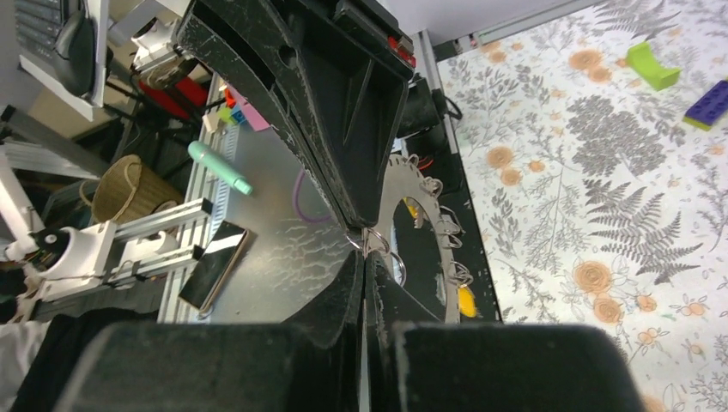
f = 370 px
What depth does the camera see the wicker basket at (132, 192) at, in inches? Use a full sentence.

The wicker basket at (132, 192) is at a depth of 72 in.

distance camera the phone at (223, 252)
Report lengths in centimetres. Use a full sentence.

The phone at (223, 252) has a depth from the camera of 68 cm.

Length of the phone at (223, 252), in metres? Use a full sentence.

Along its longest axis, the phone at (223, 252) measures 0.16 m.

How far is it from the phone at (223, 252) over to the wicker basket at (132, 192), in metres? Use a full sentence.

As the crow flies, the phone at (223, 252) to the wicker basket at (132, 192) is 1.48 m.

